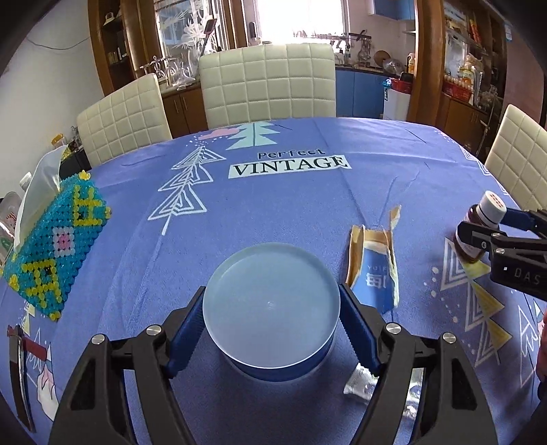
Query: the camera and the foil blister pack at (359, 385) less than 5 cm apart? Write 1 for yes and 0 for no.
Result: 0
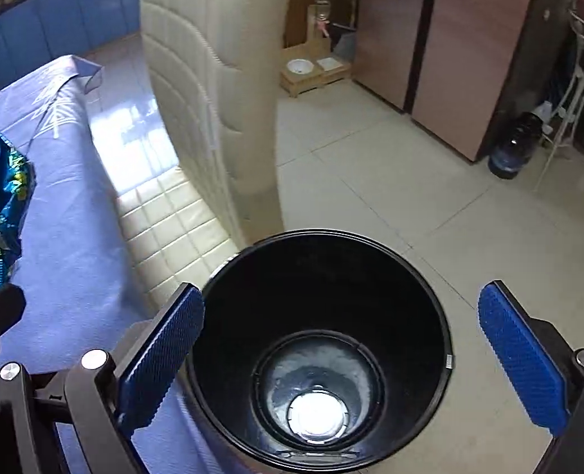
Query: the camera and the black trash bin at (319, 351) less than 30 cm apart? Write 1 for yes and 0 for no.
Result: 0
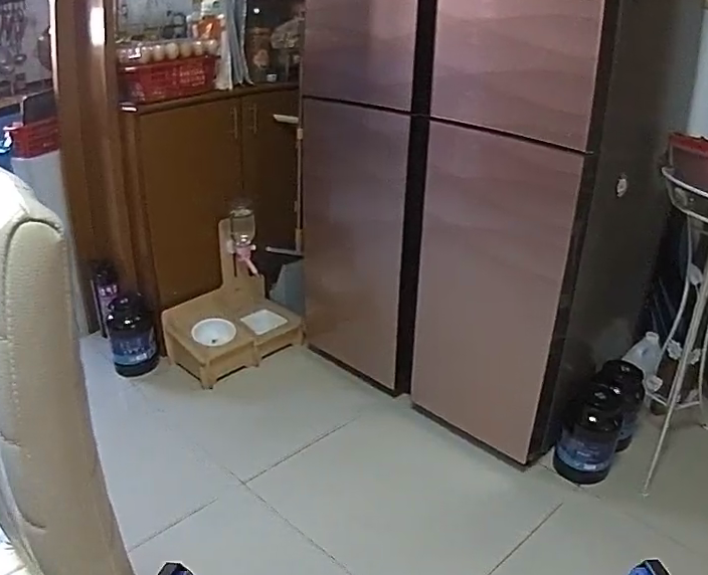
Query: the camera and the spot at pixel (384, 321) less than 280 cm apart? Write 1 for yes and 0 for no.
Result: 1
